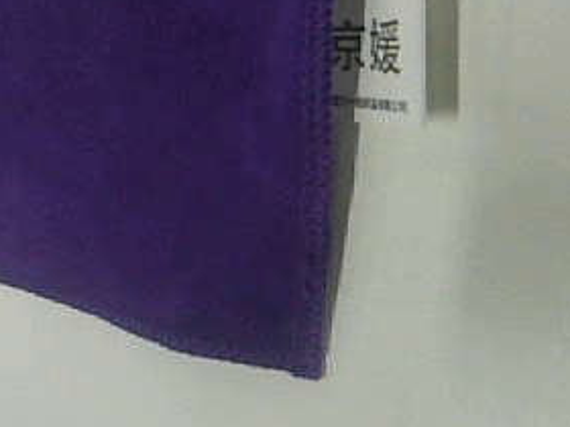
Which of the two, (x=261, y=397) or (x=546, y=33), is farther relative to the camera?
(x=261, y=397)

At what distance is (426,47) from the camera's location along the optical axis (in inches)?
6.75

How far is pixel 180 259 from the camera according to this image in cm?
20.8

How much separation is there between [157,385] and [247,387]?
24 millimetres

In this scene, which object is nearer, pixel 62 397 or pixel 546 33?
pixel 546 33

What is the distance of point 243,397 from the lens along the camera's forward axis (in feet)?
0.681

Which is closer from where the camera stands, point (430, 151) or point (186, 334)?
point (430, 151)

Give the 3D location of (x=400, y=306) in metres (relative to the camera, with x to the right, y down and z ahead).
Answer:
(0.021, 0.017, 0.183)

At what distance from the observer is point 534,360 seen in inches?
6.71

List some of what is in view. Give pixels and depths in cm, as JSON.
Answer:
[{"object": "tag", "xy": [393, 49], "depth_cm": 17.0}]

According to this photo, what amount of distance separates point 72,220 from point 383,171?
0.078 metres

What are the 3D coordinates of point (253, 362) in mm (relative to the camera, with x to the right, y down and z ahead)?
(-6, 30, 201)

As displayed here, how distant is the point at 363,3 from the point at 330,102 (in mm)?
18

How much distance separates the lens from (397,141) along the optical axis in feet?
0.583

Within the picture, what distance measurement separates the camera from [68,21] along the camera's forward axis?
215mm

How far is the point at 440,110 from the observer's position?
0.565ft

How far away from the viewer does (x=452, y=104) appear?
0.560ft

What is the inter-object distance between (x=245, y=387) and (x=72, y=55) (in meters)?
0.078
